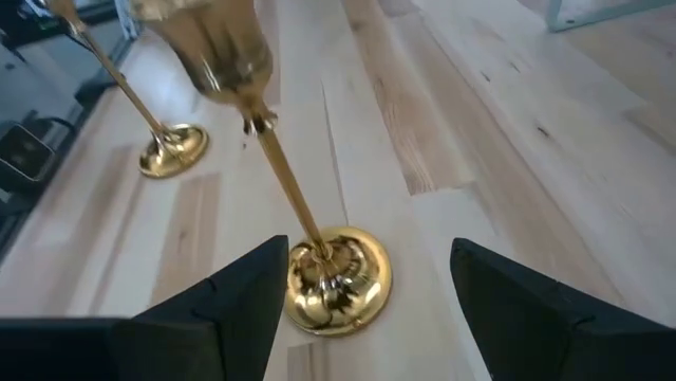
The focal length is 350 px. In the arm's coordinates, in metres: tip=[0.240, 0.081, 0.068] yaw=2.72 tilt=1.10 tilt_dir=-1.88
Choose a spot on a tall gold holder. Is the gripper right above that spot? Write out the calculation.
Tall gold holder: at (339, 284)
Where the gripper would land: (396, 338)
Gap right in the image ≈ -0.026 m
Gap up in the image ≈ 0.027 m
Image right, in the arm's axes = (cos(yaw), sin(yaw)) = (cos(2.72), sin(2.72)) = (-0.912, 0.409)
Image up, in the arm's axes = (-sin(yaw), cos(yaw)) = (-0.409, -0.912)
Move = gap right × image right + gap up × image up = -0.026 × (-0.912, 0.409) + 0.027 × (-0.409, -0.912) = (0.013, -0.035) m
Target = tip + move = (0.240, 0.081) + (0.013, -0.035) = (0.253, 0.046) m
Distance to move = √(0.013² + (-0.035)²) = 0.037 m
Lined up (within 0.02 m)? 0.037 ≥ 0.02, so no
